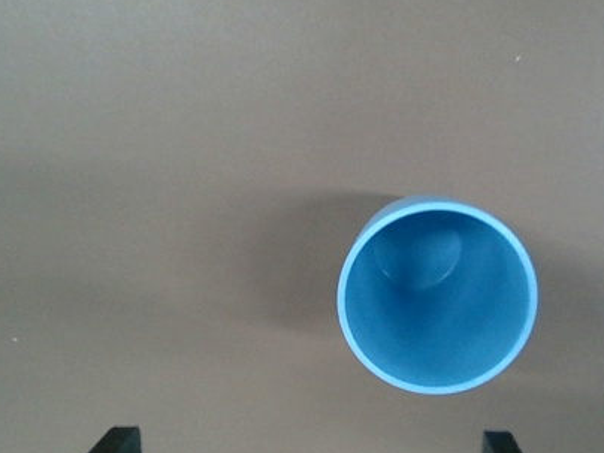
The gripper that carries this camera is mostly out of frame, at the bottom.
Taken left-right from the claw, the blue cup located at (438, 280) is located 6 cm to the right.
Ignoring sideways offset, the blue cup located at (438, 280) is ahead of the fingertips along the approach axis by 17 cm.
